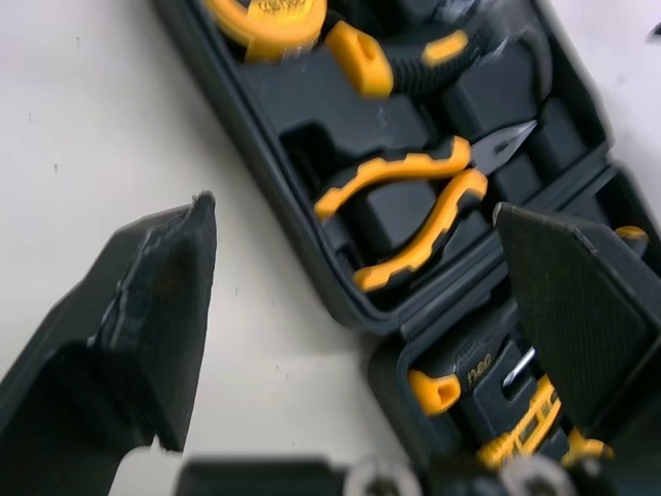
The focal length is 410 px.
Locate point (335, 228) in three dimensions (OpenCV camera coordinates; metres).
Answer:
(0.002, -0.007, 0.166)

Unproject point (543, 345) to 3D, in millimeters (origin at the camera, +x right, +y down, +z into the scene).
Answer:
(42, 19, 79)

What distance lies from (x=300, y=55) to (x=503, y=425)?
191mm

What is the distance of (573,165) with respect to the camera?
9.48 inches

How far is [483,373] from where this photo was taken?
0.602 feet

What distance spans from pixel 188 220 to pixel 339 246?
0.092 meters

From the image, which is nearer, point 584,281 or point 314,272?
point 584,281

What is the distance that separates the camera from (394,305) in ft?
0.547

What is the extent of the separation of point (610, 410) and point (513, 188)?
174 mm

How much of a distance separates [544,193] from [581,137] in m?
0.065

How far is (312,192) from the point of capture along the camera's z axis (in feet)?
0.576

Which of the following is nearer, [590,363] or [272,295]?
[590,363]

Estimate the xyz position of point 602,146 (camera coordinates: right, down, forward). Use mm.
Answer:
(176, -65, 261)

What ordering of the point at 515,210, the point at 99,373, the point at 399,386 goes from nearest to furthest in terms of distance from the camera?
the point at 99,373 < the point at 515,210 < the point at 399,386

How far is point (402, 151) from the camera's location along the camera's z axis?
0.190 metres

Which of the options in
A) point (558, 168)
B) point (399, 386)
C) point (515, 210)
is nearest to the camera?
point (515, 210)

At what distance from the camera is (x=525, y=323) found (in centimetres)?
8.5

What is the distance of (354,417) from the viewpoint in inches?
6.78

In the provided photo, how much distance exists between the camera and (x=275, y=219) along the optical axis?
6.92 inches

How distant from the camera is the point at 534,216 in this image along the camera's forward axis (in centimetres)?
8.3

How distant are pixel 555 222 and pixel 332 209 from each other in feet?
0.339

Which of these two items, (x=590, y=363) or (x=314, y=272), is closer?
(x=590, y=363)

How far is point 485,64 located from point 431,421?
19.0cm
